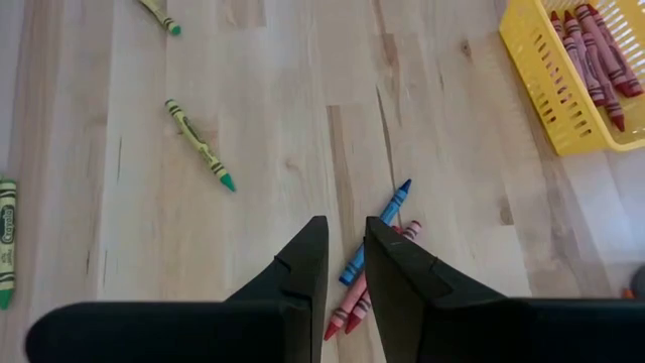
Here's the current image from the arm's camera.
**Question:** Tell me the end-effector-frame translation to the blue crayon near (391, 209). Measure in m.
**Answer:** 0.041 m right / 0.050 m down / 0.122 m forward

